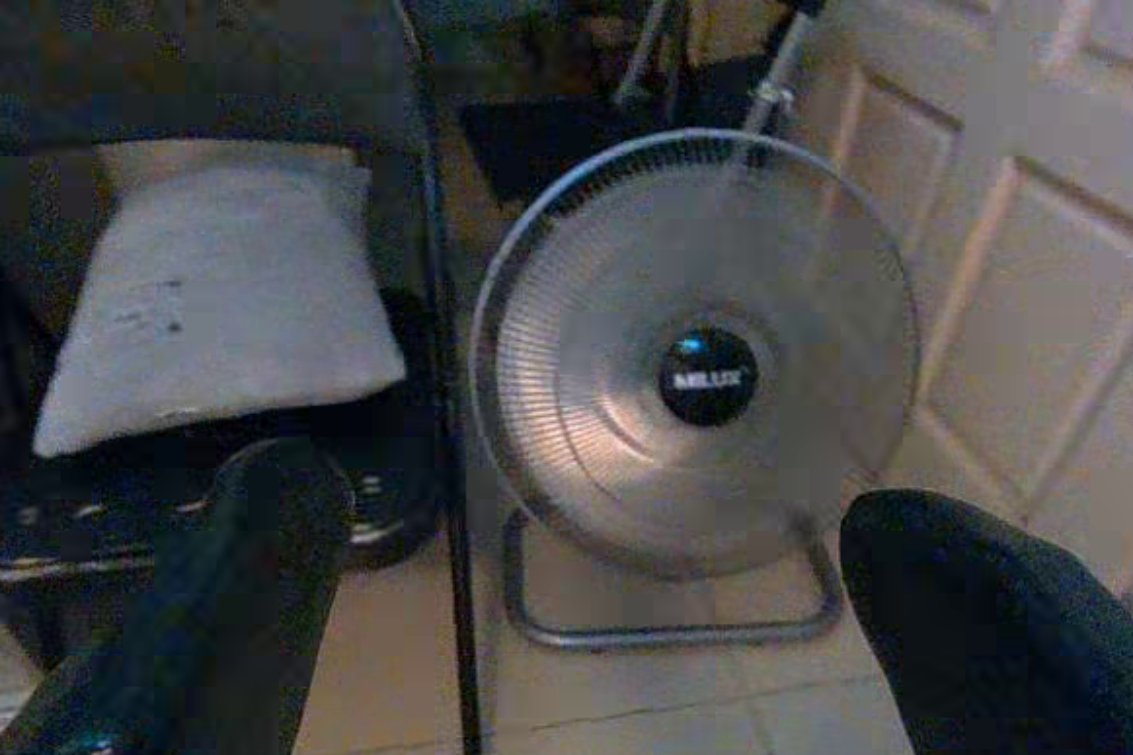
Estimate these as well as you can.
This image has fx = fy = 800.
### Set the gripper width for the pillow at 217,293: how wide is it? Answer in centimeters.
24.0

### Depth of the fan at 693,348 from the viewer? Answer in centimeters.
72.4

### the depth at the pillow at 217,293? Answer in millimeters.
634

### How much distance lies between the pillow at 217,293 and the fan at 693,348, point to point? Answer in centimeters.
40.7

